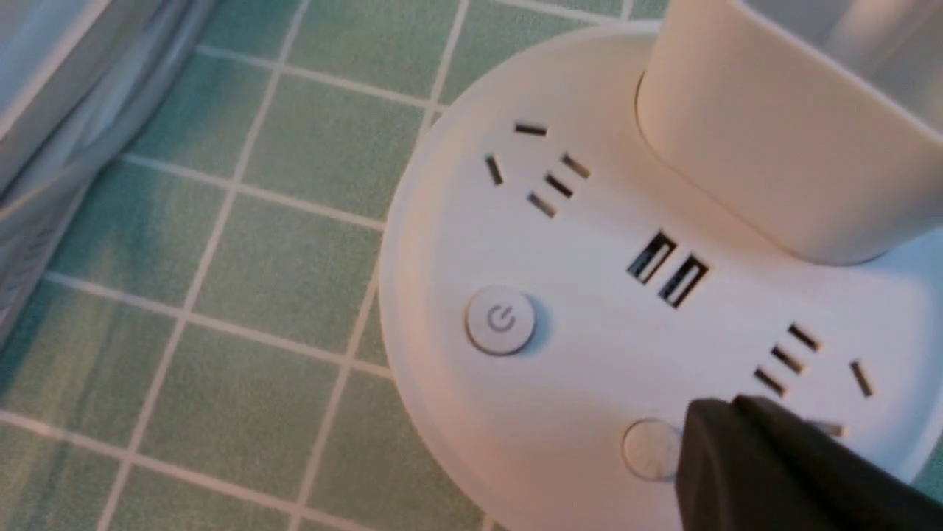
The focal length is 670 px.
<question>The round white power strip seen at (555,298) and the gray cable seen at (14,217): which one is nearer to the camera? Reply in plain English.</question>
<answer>Comparing how far the round white power strip seen at (555,298) and the gray cable seen at (14,217) are from the camera, the nearer is the round white power strip.</answer>
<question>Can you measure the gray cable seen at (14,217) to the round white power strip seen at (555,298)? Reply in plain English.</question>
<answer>The estimated distance from the round white power strip seen at (555,298) to the gray cable seen at (14,217) is 143 millimetres.</answer>
